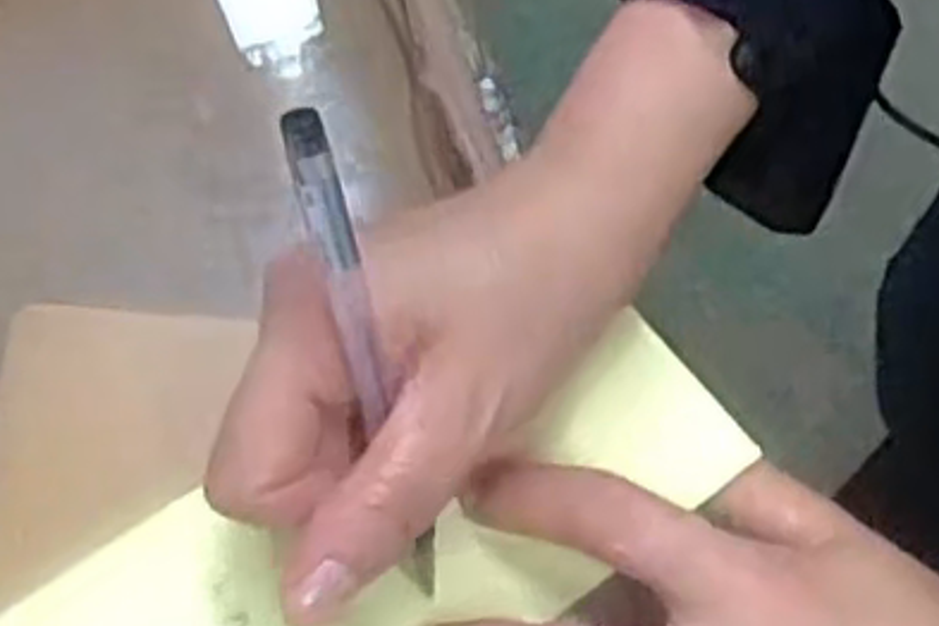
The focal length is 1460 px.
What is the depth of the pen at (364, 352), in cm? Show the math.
Opposite edges: (294, 107), (429, 597)
Actual span across the view ≈ 11.3 cm
Apparent span = √((429 − 294)² + (597 − 107)²) = 508 px
Distance from the camera = focal length × actual span / apparent span = 1460 × 11.3 / 508 = 32.5 cm
